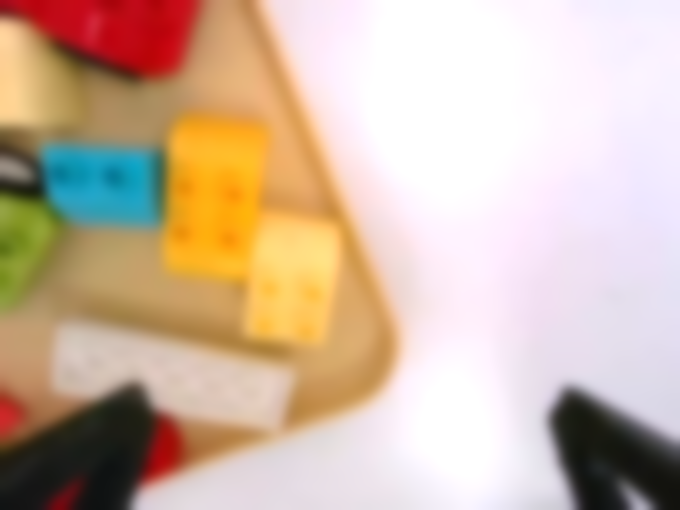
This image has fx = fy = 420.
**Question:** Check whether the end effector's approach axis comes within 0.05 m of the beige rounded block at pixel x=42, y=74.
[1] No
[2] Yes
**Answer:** [1]

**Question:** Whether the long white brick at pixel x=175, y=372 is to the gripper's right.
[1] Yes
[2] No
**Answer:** [2]

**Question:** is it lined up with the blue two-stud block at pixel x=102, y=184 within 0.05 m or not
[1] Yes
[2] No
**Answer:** [2]

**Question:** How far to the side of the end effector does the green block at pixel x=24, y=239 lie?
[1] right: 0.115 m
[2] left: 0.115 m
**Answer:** [2]

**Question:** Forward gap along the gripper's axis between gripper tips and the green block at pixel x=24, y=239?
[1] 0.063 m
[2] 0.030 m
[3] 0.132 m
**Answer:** [1]

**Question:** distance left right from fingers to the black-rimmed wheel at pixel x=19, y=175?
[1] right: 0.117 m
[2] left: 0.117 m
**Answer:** [2]

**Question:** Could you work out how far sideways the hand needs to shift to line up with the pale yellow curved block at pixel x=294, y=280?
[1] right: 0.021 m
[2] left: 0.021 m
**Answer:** [2]

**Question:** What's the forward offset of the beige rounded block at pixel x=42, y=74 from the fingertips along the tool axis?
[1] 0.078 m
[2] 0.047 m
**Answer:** [1]

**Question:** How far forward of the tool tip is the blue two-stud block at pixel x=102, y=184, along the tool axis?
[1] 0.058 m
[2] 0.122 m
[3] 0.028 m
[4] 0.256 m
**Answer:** [1]

